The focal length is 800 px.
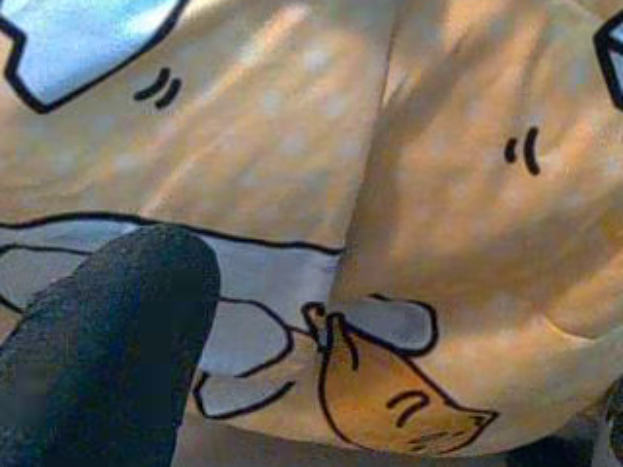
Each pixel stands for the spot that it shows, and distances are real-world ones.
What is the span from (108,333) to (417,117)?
1.124 ft

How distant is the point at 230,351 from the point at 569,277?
0.229 m

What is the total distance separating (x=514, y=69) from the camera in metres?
0.387

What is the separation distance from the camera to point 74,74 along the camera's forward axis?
14.88 inches

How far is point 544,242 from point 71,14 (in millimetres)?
270

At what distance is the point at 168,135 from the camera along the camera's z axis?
1.318ft

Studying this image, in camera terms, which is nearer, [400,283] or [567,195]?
[567,195]

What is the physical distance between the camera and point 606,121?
390mm

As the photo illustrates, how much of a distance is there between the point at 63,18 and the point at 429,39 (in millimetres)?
169

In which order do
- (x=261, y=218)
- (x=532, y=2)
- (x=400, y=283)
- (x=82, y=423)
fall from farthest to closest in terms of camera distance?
(x=400, y=283) > (x=261, y=218) > (x=532, y=2) > (x=82, y=423)

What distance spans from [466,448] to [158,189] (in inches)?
13.65

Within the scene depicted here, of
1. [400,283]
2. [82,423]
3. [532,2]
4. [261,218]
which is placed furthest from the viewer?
[400,283]

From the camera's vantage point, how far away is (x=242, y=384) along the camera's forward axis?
58.5 centimetres

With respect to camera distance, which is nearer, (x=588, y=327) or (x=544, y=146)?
(x=544, y=146)

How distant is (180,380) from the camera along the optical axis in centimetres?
9.0

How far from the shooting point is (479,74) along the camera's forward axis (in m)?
0.390

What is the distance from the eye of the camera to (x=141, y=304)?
81 millimetres

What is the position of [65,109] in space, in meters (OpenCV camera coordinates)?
(-0.115, -0.059, 0.388)

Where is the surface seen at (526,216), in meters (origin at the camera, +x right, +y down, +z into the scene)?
(0.117, -0.009, 0.424)

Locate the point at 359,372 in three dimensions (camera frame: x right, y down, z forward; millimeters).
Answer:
(35, 101, 584)

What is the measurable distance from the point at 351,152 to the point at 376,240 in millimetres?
71

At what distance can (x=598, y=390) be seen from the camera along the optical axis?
540 mm
